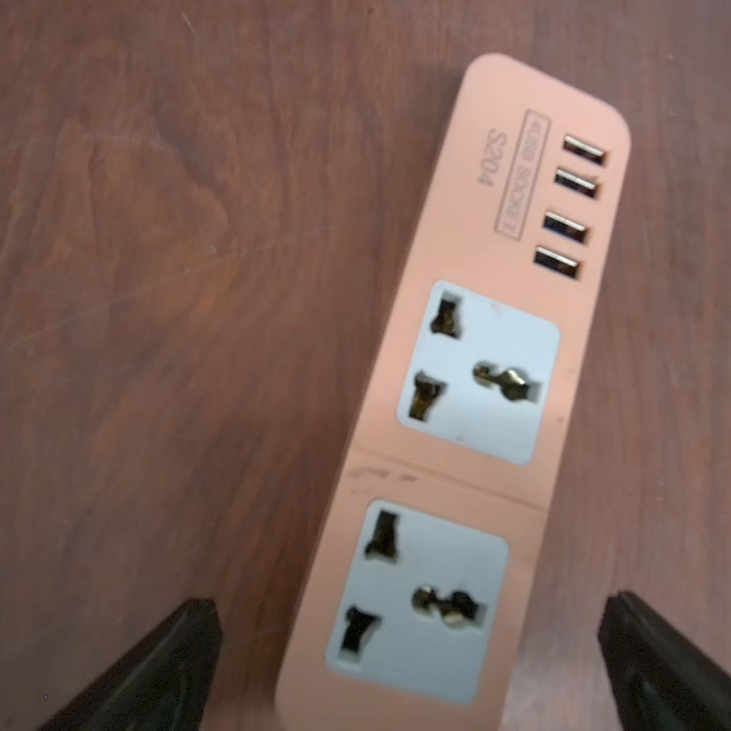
Question: what's the side-to-side gap from the fingers to the power strip near (476, 391)
[metres]
Answer: Best guess: 0.014 m to the right.

Question: Would a 0.042 m advance of the TCP along its approach vector fall short of the power strip near (476, 391)? (yes/no)
Answer: No

